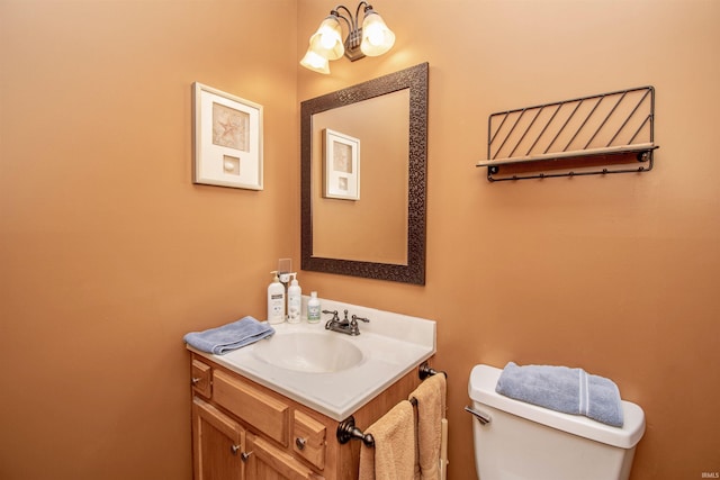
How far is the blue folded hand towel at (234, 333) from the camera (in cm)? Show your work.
Opposite edges: (191, 346), (269, 325)
Physical size: about 32.7 cm
Size in pixels = sqrt((269 - 191)^2 + (346 - 325)^2) = 81 px
Focal length: about 310 px
Depth = focal length * physical size / size in pixels = 310 * 32.7 / 81 = 125.1 cm
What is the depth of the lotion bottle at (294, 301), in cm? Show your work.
Opposite edges: (294, 273), (294, 323)
Physical size: about 24.1 cm
Size in pixels = 323 - 273 = 50 px
Depth = focal length * physical size / size in pixels = 310 * 24.1 / 50 = 149.4 cm
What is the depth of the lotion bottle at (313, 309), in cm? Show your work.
Opposite edges: (314, 291), (313, 323)
Physical size: about 15.2 cm
Size in pixels = sqrt((314 - 313)^2 + (323 - 291)^2) = 32 px
Depth = focal length * physical size / size in pixels = 310 * 15.2 / 32 = 147.2 cm
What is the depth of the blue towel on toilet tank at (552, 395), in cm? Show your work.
Opposite edges: (501, 372), (622, 404)
Physical size: about 36.0 cm
Size in pixels = sqrt((622 - 501)^2 + (404 - 372)^2) = 125 px
Depth = focal length * physical size / size in pixels = 310 * 36.0 / 125 = 89.3 cm
